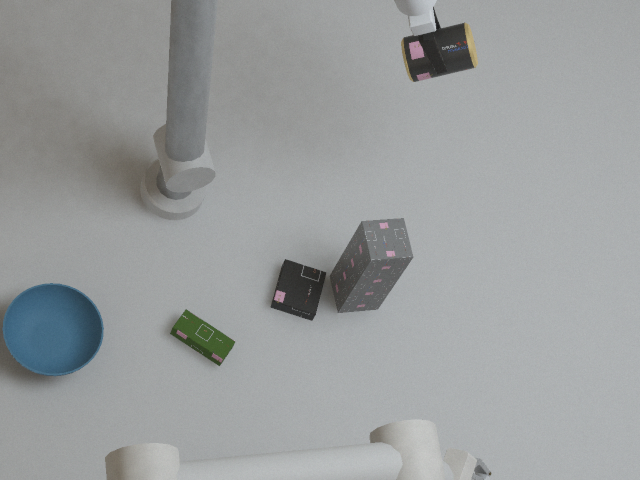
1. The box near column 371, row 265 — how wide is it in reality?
0.3 feet
